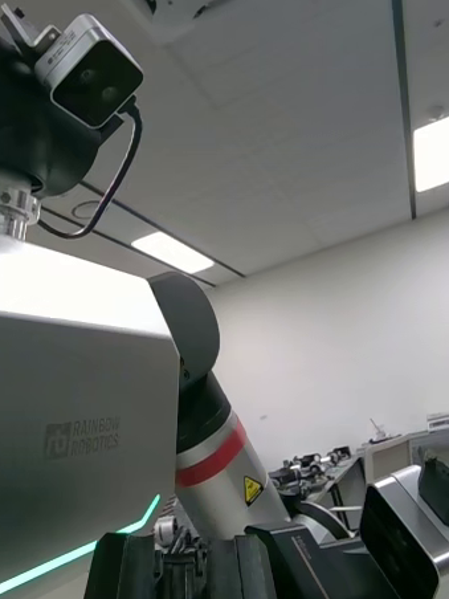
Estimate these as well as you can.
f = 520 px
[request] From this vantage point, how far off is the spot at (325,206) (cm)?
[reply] 438
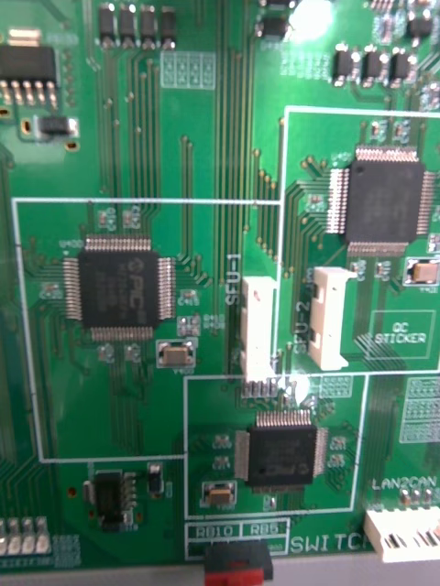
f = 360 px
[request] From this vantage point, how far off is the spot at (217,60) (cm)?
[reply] 4
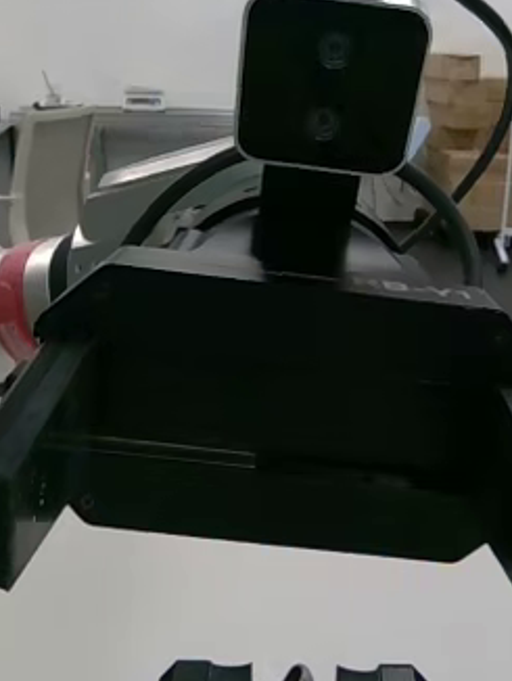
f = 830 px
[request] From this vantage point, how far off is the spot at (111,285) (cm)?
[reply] 19
